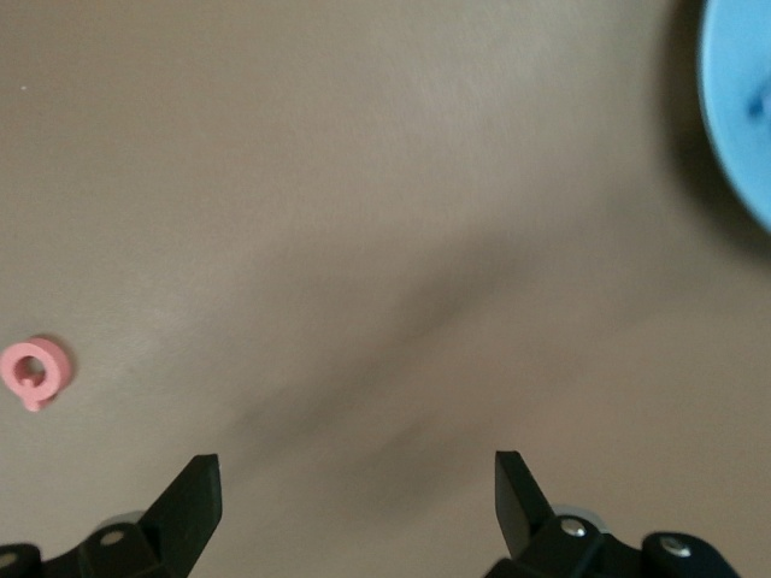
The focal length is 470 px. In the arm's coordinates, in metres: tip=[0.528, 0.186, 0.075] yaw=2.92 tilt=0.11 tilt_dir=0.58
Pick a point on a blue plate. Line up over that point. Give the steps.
Blue plate: pixel (735, 51)
Going straight down, the gripper lands at: (378, 375)
Error right in the image ≈ 0.158 m
Error up in the image ≈ 0.150 m
Image right, in the arm's axes = (cos(yaw), sin(yaw)) = (cos(2.92), sin(2.92)) = (-0.976, 0.220)
Image up, in the arm's axes = (-sin(yaw), cos(yaw)) = (-0.220, -0.976)
Move = error right × image right + error up × image up = 0.158 × (-0.976, 0.220) + 0.150 × (-0.220, -0.976) = (-0.187, -0.112) m
Goal = tip + move = (0.528, 0.186) + (-0.187, -0.112) = (0.341, 0.074) m
Distance to move = √((-0.187)² + (-0.112)²) = 0.218 m
Lined up to begin with (within 0.02 m)? 0.218 ≥ 0.02, so no
